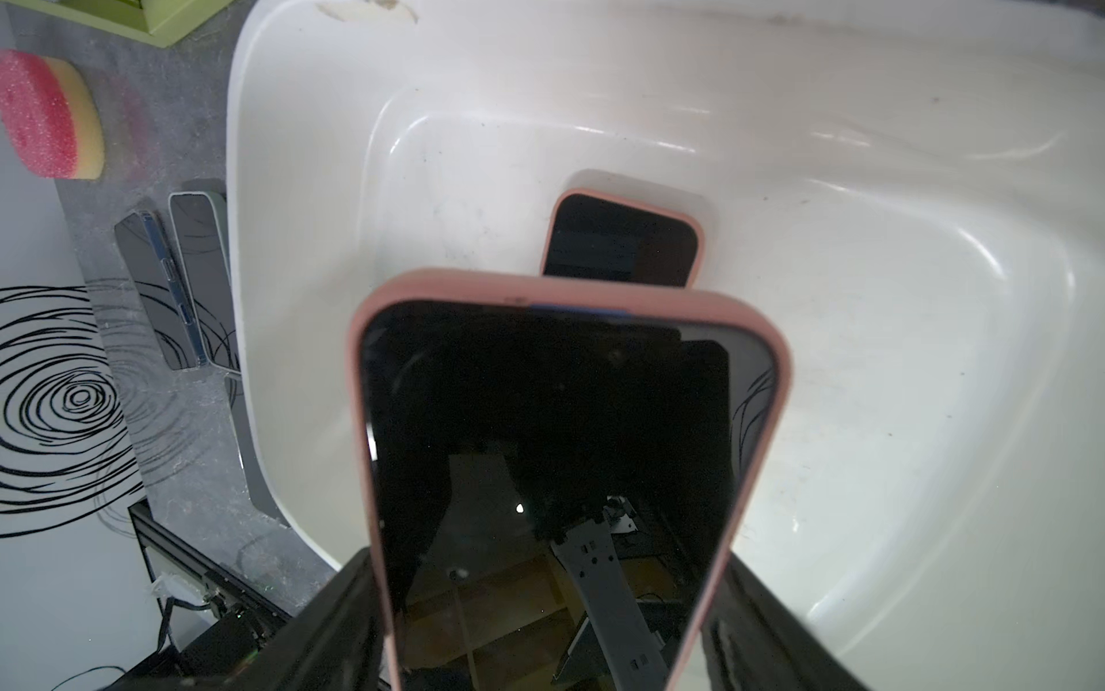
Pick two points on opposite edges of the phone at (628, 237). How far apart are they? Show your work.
Physical size: about 7.2 cm
Opposite edges: (549, 231), (701, 244)
Size in the image = sqrt((701 - 549)^2 + (244 - 231)^2) = 153 px
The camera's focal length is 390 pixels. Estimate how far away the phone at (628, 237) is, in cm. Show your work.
Distance from the camera = focal length * physical size / size in the image = 390 * 7.2 / 153 = 18.4 cm
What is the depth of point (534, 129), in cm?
19.4
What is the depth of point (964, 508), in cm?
15.3
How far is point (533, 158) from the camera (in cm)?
19.9
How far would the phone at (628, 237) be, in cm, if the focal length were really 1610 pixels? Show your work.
Distance from the camera = focal length * physical size / size in the image = 1610 * 7.2 / 153 = 75.8 cm
